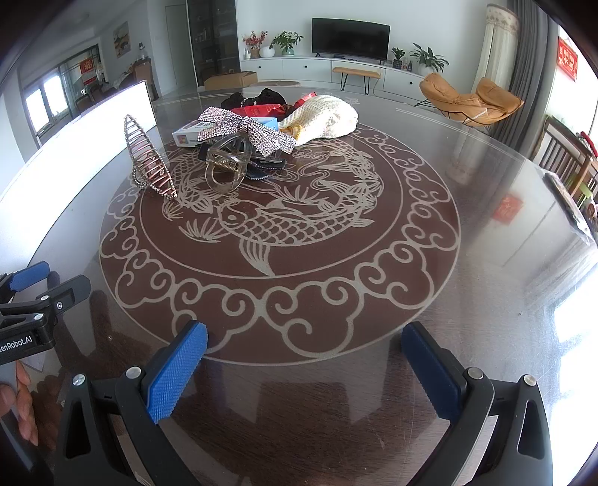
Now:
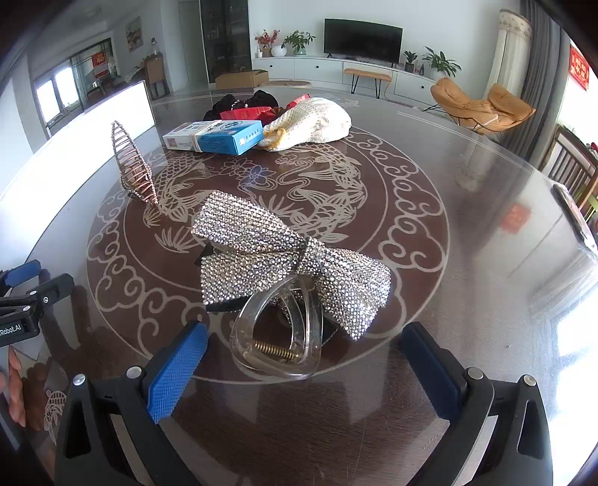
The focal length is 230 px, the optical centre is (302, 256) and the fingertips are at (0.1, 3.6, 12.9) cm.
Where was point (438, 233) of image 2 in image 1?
[449, 217]
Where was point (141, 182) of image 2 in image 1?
[156, 177]
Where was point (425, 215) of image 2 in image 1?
[436, 202]
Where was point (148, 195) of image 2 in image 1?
[166, 189]
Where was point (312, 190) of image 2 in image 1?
[333, 180]
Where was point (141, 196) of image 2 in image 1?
[159, 189]
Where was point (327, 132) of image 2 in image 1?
[338, 128]
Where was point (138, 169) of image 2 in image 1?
[152, 164]
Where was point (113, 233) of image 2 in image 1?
[128, 228]
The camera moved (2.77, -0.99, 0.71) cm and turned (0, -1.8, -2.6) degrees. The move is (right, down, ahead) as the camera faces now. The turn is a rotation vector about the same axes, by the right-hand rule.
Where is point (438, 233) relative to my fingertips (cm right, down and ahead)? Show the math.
Same point in image 1: (449, 217)
Lens distortion: too large to triangulate
Depth ≈ 15.8 cm
Right of the camera ≈ 10.7 cm
Down from the camera ≈ -1.8 cm
From the fingertips = (right, down, depth) - fingertips = (10.7, -1.8, 15.8) - (0.1, 3.6, 12.9) = (10.6, -5.4, 2.9) cm
Would the fingertips close on that exact spot? no
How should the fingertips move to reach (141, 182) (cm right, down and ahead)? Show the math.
Same point in image 1: (156, 177)
Lens distortion: too large to triangulate
Depth ≈ 16.6 cm
Right of the camera ≈ -14.9 cm
Down from the camera ≈ -6.8 cm
From the fingertips = (right, down, depth) - fingertips = (-14.9, -6.8, 16.6) - (0.1, 3.6, 12.9) = (-15.0, -10.4, 3.7) cm
Would the fingertips close on that exact spot? no
